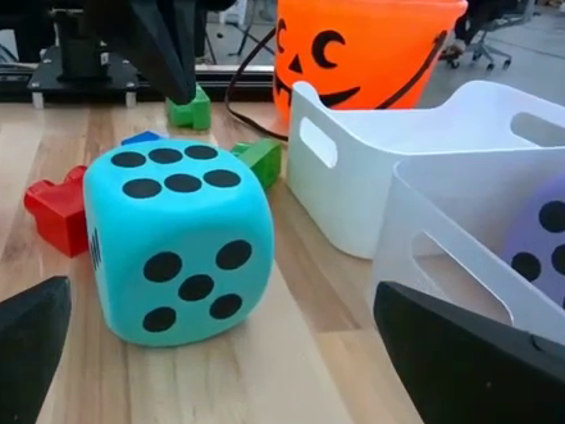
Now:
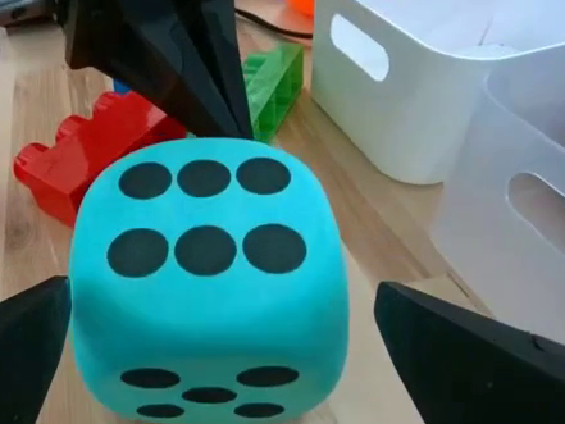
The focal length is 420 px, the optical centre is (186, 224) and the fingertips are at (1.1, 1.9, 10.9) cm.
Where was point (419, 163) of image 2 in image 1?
[359, 237]
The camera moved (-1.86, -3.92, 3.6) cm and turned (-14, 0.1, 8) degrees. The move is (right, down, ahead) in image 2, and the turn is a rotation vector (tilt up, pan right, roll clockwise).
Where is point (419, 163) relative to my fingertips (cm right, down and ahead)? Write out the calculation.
In image 1: (359, 237)
Lens distortion: small
Corrected for the turn = (359, 237) rotated by (14, -0.1, -8) degrees = (356, 108)
Parallax in x = 356 - 419 = -63 px
Pixels from centre = 356 - 186 = 170 px
Depth = (focal length * move right - pixels from centre * move ahead) / parallax = (420 * (-1.86) - 170 * 3.6) / (-63) = (-781.2 - 612) / (-63) = -1393.2 / (-63) = 22.1 cm
Right of the camera ≈ 12.4 cm
Down from the camera ≈ -3.3 cm
Offset = (right, down, depth) - fingertips = (12.4, -3.3, 22.1) - (1.1, 1.9, 10.9) = (11.3, -5.2, 11.2) cm
Between the fingers? no
